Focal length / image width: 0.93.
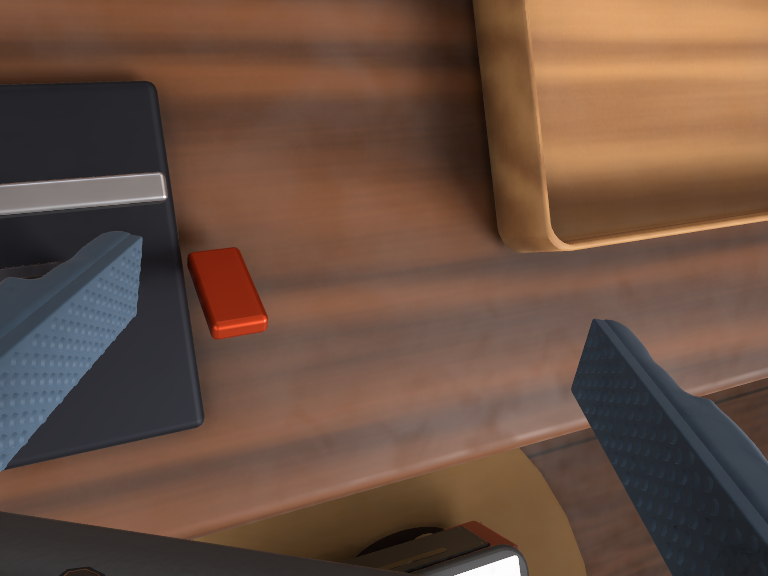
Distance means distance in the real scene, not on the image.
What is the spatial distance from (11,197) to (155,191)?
0.04m

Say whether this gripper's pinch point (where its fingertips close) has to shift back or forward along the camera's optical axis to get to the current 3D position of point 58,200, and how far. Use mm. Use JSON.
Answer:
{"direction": "forward", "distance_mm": 23}

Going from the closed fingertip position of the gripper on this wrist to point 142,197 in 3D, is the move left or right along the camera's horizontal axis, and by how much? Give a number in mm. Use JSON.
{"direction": "left", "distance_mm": 76}

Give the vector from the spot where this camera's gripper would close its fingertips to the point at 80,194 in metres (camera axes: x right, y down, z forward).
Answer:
(-0.093, -0.038, 0.026)

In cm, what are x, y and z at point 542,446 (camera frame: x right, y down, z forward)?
(30.7, 30.7, 139.6)

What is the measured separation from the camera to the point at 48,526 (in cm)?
7.3

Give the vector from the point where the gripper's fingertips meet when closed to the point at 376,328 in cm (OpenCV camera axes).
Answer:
(0.1, 1.4, 18.5)

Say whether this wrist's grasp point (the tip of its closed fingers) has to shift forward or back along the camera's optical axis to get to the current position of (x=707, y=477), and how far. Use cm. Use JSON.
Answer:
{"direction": "back", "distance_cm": 7.3}

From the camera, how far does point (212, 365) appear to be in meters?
0.36

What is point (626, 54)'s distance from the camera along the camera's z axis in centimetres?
45.4

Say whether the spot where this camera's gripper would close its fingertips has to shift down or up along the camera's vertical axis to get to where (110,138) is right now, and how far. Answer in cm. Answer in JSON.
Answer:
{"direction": "up", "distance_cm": 7.5}

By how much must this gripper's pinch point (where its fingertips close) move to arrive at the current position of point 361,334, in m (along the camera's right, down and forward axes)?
(-0.007, 0.017, 0.181)

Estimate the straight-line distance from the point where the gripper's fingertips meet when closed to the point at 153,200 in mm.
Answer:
89

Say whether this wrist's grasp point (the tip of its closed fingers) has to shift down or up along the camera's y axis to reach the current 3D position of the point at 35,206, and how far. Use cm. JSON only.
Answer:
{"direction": "up", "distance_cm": 3.4}

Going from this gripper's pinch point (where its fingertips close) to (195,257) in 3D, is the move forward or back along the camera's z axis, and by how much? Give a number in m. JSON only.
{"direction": "forward", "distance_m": 0.123}

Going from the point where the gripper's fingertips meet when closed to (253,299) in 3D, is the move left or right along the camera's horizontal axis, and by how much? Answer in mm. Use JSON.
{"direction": "left", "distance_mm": 52}

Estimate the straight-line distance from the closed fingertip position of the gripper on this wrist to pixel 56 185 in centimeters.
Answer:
11.0

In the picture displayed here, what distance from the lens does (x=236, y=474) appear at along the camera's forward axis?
36.3cm
